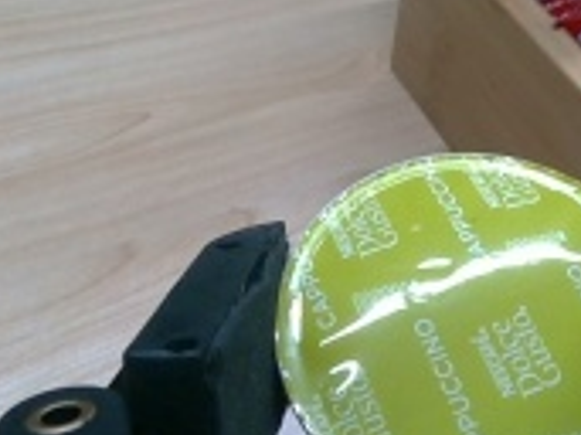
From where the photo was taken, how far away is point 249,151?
0.291m

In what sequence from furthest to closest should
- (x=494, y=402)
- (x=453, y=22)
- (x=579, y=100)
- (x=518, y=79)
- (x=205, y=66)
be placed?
(x=205, y=66) > (x=453, y=22) > (x=518, y=79) > (x=579, y=100) > (x=494, y=402)

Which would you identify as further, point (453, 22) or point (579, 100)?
point (453, 22)

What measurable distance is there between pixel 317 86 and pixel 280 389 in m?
0.241

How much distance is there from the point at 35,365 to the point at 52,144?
3.66 inches

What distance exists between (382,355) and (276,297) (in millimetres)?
15

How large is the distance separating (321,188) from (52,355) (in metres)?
0.108

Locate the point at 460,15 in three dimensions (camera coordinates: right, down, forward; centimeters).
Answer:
(6.1, -7.2, 25.8)

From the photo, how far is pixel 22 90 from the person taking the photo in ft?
1.016

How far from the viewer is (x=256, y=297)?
80 millimetres

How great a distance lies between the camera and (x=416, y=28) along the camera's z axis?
0.292 m

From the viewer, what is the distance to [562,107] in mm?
217

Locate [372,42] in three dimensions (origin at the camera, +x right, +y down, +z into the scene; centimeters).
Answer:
(3.8, -8.0, 33.7)

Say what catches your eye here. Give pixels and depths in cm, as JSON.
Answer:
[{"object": "yellow-green capsule", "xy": [484, 338], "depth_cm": 7.8}]

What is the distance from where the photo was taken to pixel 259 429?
0.269 feet

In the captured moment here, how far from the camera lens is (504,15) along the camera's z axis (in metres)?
0.233

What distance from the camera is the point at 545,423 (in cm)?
7.3

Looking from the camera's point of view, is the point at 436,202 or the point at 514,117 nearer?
the point at 436,202
